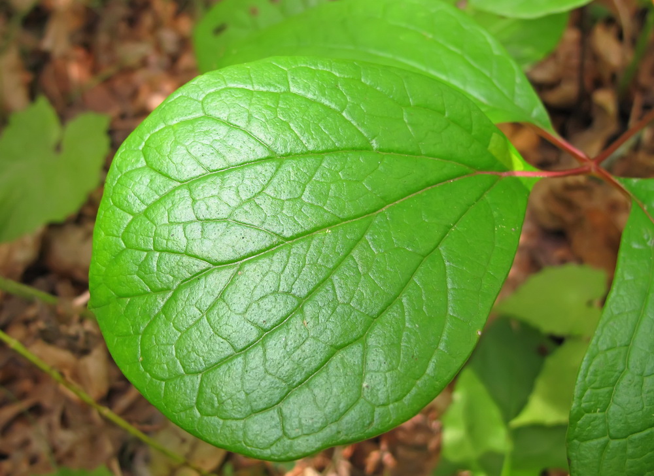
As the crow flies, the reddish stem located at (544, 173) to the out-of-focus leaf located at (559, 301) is 3.6 inches.
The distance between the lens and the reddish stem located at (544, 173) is 6.0 inches.
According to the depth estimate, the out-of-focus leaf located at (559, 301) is 9.1 inches from the camera.
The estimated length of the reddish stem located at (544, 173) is 1.0 inches.
